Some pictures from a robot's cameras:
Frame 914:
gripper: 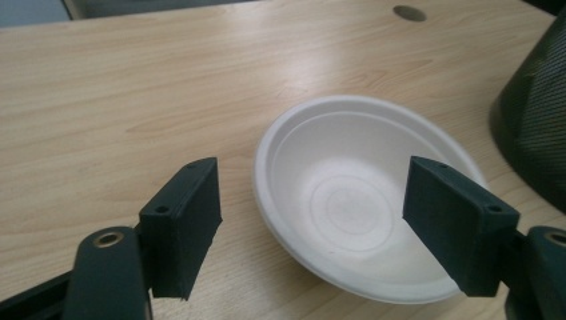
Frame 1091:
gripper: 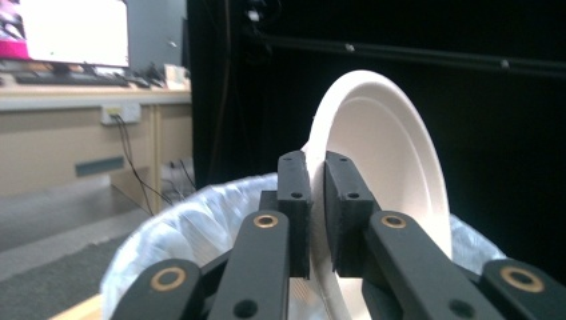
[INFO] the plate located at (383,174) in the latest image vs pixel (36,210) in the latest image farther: pixel (36,210) in the latest image
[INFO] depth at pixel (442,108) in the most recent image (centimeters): 95.3
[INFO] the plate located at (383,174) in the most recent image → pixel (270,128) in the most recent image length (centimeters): 127.3
